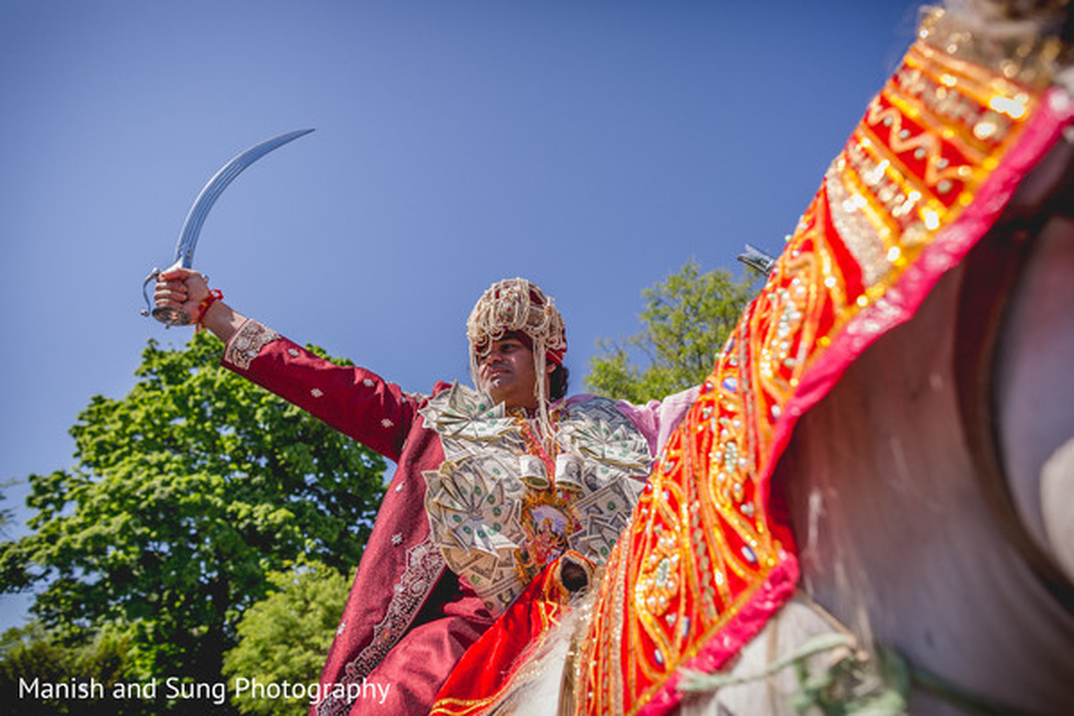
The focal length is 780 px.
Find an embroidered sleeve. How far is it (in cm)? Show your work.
Position in the image: (324, 387)
Endpoints: (230, 340), (409, 430)
Size in the image = sqrt((409 - 230)**2 + (430 - 340)**2) = 200 px
Actual size ~ 44.0 cm
Depth = focal length * actual size / size in the image = 780 * 44.0 / 200 = 171.6 cm
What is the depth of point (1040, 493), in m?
0.601
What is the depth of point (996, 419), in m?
0.630
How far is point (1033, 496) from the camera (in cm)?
60.4
